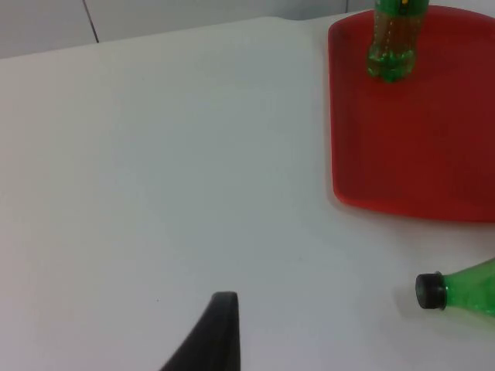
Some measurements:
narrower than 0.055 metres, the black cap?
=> Yes
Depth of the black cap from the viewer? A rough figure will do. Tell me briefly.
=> It's about 0.40 metres away.
